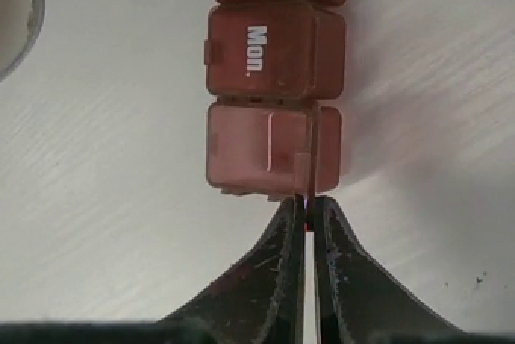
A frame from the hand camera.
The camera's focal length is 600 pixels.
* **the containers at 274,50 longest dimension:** 1.6 in.
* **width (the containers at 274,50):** 1.1 in.
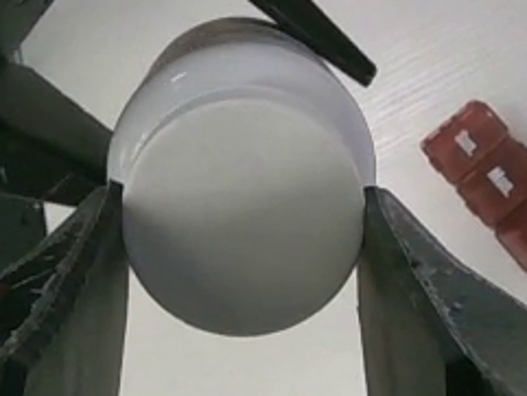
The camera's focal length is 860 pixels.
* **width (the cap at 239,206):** 1.9 in.
